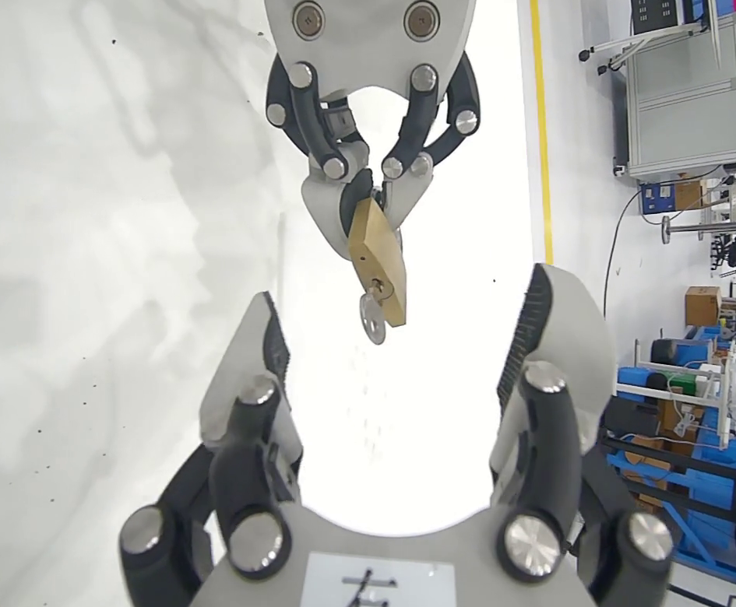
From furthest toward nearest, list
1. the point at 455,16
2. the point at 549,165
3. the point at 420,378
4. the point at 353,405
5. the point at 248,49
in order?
the point at 549,165, the point at 420,378, the point at 353,405, the point at 248,49, the point at 455,16

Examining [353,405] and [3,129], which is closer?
[3,129]

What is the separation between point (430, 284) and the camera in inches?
14.30

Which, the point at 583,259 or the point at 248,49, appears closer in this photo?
the point at 248,49

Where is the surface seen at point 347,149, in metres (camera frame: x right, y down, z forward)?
(-0.008, -0.065, 0.154)

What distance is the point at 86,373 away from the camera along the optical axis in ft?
0.675

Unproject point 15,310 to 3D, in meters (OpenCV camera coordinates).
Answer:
(-0.181, 0.004, 0.184)

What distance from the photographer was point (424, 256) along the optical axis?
1.170 feet

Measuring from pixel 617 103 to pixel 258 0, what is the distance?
317.0cm

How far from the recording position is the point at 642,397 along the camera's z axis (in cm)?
239.0

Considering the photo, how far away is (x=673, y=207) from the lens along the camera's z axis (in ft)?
9.077

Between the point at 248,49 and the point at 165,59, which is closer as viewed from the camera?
the point at 165,59

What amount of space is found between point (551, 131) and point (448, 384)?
2.023 metres

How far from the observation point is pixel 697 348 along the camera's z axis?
9.937 feet

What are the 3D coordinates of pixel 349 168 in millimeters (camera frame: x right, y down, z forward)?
(-7, -55, 150)

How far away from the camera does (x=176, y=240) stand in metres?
0.227

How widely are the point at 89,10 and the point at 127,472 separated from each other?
0.870 feet

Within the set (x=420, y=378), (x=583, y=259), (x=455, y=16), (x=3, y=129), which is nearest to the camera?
(x=455, y=16)

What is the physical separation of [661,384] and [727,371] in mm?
444

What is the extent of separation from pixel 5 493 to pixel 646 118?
3.268 m

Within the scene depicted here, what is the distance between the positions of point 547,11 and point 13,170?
8.236ft

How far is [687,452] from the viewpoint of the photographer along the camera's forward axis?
2032mm

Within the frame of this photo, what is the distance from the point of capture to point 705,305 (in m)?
3.955
